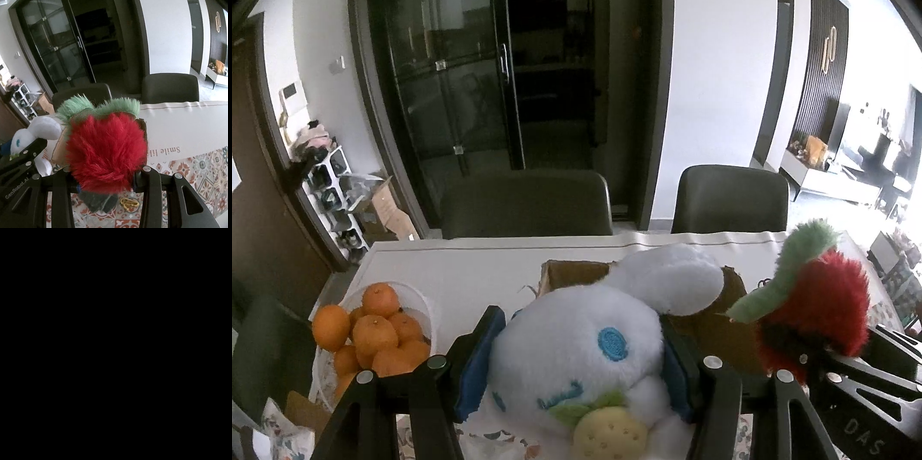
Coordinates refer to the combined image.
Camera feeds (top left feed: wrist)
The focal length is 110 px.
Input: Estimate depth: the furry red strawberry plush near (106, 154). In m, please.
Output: The furry red strawberry plush near (106, 154) lies at roughly 0.07 meters from the camera.
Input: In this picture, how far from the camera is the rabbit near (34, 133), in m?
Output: From the viewpoint of this photo, the rabbit near (34, 133) is 0.12 meters away.
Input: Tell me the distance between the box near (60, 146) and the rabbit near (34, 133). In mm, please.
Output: The straight-line distance between the box near (60, 146) and the rabbit near (34, 133) is 174 millimeters.
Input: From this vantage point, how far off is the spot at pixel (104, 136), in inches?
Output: From the lens, the spot at pixel (104, 136) is about 3 inches away.
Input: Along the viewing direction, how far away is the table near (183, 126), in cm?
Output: In this image, the depth of the table near (183, 126) is roughly 40 centimeters.
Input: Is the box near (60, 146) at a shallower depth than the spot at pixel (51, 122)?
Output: no
